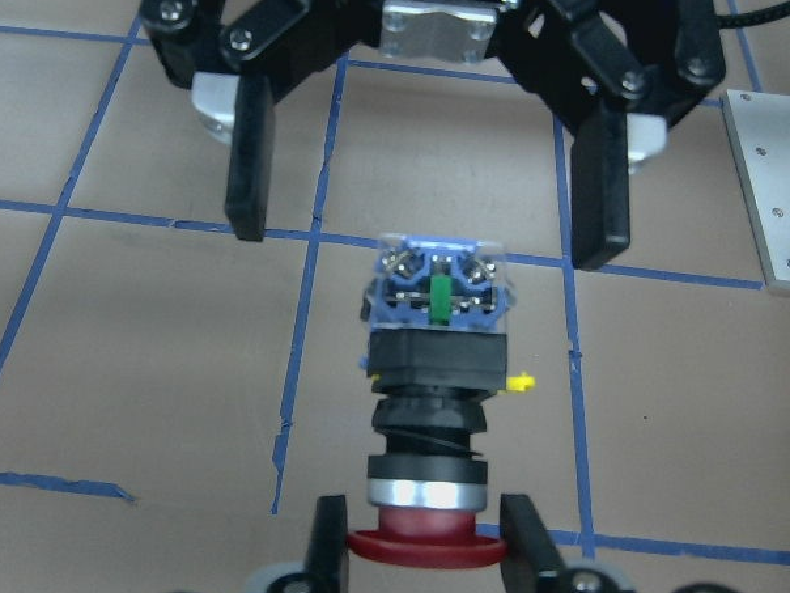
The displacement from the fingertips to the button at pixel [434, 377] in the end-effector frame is 0.001 metres right, 0.046 metres up and 0.020 metres back.
